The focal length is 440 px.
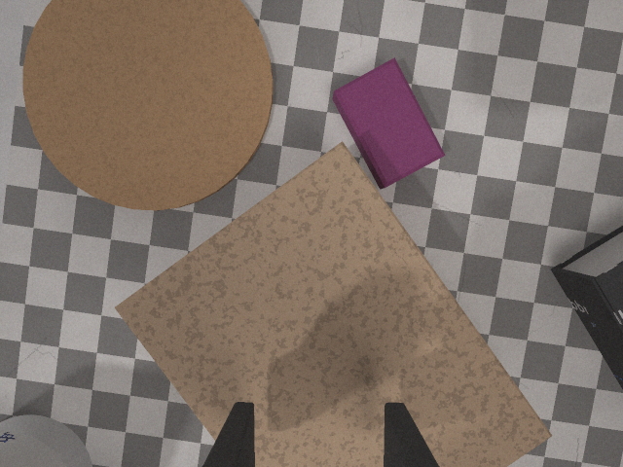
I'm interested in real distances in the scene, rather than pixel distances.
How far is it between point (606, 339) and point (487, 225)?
0.064 meters

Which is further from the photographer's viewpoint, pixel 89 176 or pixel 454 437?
pixel 89 176

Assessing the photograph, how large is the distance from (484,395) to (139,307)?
0.117 meters

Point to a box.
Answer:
[329,333]

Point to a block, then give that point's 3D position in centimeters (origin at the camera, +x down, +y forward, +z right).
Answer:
[387, 124], at (-4.2, 16.7, 2.9)

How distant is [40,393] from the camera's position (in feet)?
0.626

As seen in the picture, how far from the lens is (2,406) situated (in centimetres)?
19.1

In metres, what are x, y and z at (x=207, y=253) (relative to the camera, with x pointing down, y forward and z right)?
(0.006, 0.142, -0.034)

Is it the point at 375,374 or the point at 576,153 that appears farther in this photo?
the point at 576,153

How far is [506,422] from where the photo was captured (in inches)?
5.70

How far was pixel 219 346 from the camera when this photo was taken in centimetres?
14.4

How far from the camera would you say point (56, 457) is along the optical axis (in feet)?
0.576

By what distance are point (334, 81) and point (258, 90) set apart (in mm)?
32

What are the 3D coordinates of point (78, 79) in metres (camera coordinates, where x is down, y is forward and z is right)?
(-0.063, 0.179, -0.096)

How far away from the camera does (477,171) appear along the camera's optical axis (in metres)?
0.184

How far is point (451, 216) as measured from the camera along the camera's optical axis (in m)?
0.185

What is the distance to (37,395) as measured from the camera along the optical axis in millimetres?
191

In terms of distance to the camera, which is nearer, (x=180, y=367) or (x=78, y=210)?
(x=180, y=367)

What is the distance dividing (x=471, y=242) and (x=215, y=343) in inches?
4.46

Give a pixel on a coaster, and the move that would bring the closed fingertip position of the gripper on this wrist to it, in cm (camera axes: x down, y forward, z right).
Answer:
[148,96], offset (-11.6, 5.3, -6.9)
